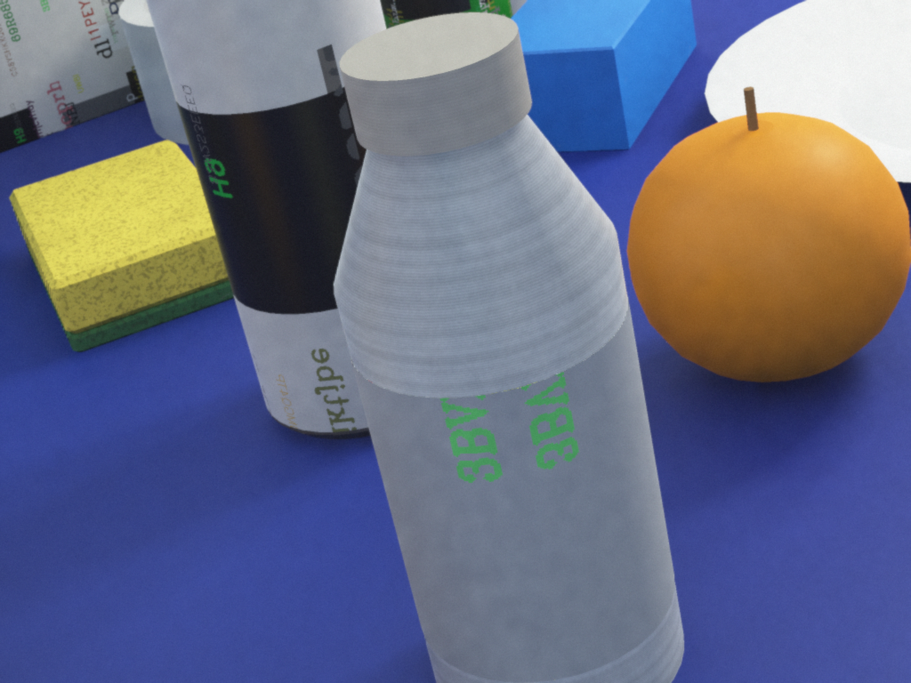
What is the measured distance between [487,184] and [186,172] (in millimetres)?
291

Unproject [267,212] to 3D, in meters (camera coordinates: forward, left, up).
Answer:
(0.386, 0.044, 0.030)

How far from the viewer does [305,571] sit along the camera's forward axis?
37.4 cm

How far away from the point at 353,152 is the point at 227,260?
0.153ft

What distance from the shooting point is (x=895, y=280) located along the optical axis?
380 mm

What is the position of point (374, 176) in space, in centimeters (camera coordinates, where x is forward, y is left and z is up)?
(27.3, 1.3, 2.7)

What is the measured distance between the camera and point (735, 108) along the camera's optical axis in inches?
20.57

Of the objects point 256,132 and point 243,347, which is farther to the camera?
point 243,347

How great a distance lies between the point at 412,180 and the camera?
0.267m

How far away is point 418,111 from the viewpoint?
0.853ft

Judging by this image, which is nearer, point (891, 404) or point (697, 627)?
point (697, 627)

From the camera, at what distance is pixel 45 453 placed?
445 millimetres

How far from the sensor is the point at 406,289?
26.9 cm

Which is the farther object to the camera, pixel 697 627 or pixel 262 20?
pixel 262 20

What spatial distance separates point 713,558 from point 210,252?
0.688ft

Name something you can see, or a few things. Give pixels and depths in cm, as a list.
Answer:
- bottle (500,372): 27.1 cm
- box (600,66): 53.3 cm

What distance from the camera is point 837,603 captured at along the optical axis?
32.8 cm

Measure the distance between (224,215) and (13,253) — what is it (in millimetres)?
205
